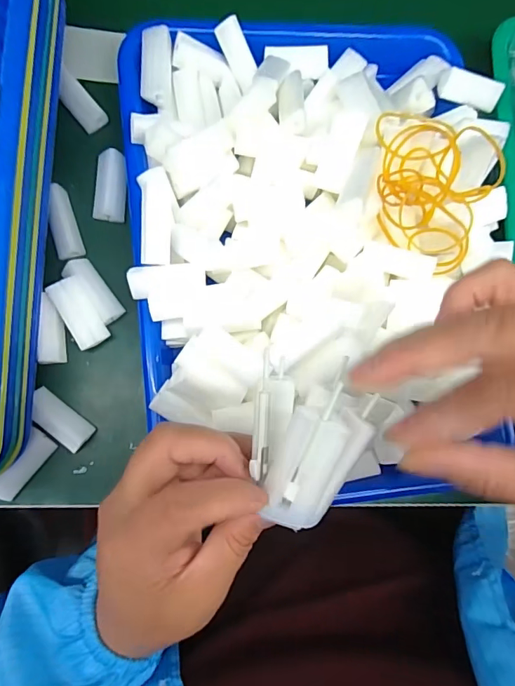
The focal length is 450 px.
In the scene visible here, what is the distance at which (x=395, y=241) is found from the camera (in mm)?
313

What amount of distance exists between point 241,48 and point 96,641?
36.8cm

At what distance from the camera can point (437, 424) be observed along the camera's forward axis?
0.511 ft

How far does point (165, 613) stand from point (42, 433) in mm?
151

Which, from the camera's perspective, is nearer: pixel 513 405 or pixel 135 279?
pixel 513 405

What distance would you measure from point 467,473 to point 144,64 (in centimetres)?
31.2

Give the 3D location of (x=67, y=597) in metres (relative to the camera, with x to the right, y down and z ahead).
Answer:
(-0.099, 0.133, 0.218)

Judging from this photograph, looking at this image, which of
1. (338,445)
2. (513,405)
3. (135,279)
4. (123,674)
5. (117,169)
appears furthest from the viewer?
(117,169)

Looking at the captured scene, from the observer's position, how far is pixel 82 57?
12.71 inches

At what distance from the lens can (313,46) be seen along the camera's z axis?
1.112ft

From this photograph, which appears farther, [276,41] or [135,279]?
[276,41]

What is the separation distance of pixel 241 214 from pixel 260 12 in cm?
72.1

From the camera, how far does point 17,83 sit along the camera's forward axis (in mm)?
241

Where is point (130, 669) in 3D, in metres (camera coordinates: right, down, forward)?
(-0.064, 0.164, 0.208)

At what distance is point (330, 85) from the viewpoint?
0.318 metres

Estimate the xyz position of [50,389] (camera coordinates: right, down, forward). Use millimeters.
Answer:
(-137, 32, 288)

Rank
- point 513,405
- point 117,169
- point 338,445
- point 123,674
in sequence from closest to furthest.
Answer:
point 513,405 < point 338,445 < point 123,674 < point 117,169

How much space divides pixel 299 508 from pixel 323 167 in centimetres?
22.0

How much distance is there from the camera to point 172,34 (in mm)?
315

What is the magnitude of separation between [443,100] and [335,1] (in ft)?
2.016

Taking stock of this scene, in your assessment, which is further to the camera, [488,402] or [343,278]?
[343,278]

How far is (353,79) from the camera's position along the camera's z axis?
31.3 centimetres

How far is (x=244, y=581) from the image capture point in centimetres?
31.3
